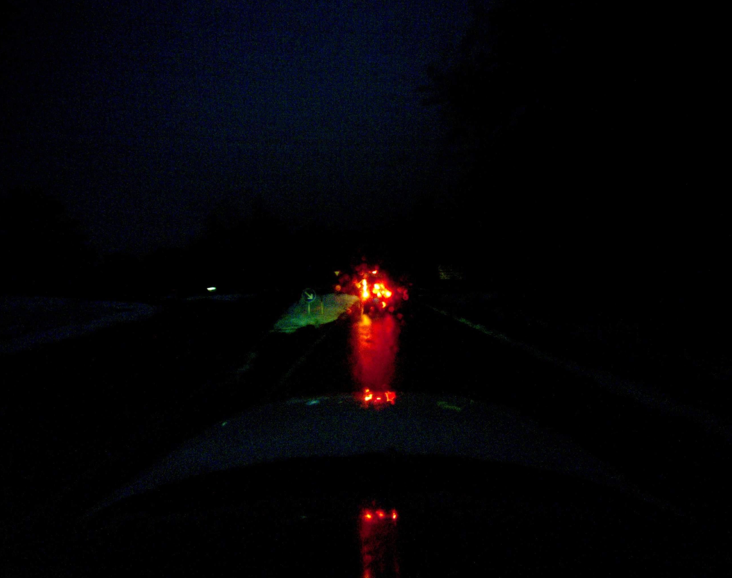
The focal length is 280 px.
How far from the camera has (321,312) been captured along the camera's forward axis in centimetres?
1297

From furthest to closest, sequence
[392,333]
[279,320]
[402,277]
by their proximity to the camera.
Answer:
[402,277] > [279,320] > [392,333]

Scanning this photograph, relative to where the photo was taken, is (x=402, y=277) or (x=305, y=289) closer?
(x=305, y=289)

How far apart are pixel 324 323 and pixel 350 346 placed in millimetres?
4649

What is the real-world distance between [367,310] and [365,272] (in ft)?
41.9

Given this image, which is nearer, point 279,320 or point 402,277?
point 279,320

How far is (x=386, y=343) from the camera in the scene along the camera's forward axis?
720cm

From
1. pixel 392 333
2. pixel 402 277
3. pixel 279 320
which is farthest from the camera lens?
pixel 402 277

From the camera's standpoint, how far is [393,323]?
10855mm

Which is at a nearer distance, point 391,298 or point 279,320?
point 279,320

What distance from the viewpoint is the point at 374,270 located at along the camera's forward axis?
2825cm

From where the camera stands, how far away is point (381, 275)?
2838 centimetres

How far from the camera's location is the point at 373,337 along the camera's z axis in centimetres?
806

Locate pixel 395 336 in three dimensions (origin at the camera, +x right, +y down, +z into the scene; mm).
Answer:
(869, 1397, 8160)

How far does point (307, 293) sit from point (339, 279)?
21478 millimetres

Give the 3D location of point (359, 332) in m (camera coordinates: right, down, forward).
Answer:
(-0.22, 1.39, 8.82)

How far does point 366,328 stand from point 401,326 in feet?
4.25

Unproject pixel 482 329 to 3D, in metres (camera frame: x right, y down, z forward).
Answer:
(3.93, 1.33, 9.20)

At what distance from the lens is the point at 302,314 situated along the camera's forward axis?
39.9 feet

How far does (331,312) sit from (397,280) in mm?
57467

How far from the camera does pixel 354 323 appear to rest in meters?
10.8

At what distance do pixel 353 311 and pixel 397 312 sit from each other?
2508mm

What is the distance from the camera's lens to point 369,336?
26.9ft
